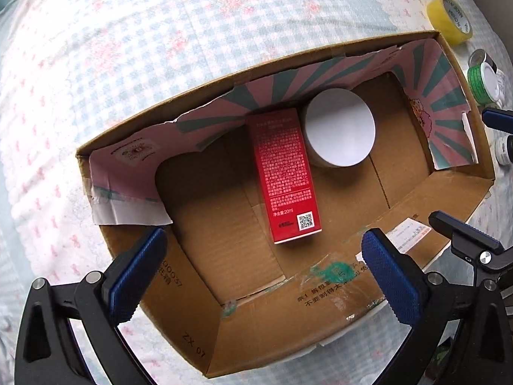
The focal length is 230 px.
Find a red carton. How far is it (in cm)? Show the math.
Location: (286, 174)
Edge pixels: (270, 112), (298, 237)
Apparent size = √((298 - 270)² + (237 - 112)²) = 128 px
Actual size ≈ 10.1 cm
Distance = focal length × actual size / apparent size = 230 × 10.1 / 128 = 18.1 cm
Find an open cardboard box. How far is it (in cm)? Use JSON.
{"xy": [340, 294], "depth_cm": 14.3}
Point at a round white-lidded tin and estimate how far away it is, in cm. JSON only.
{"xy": [339, 129], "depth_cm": 18.4}
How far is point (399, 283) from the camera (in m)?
0.07
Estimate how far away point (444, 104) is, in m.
0.18
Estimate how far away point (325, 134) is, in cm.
18.2
